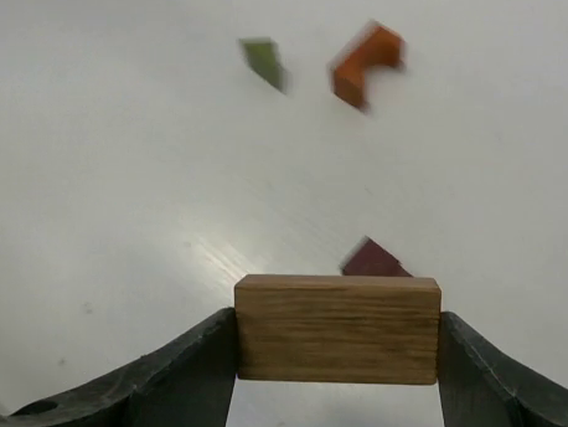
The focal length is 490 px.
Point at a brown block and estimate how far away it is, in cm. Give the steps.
Pixel: (318, 329)
Opposite edges: (238, 328), (436, 331)
Span in pixels = sqrt((436 - 238)^2 + (331 - 328)^2) = 198 px
True span ≈ 5.7 cm
Depth = focal length * true span / span in pixels = 490 * 5.7 / 198 = 14.1 cm
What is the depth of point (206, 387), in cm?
11.5
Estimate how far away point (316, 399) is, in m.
0.325
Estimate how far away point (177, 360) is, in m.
0.101
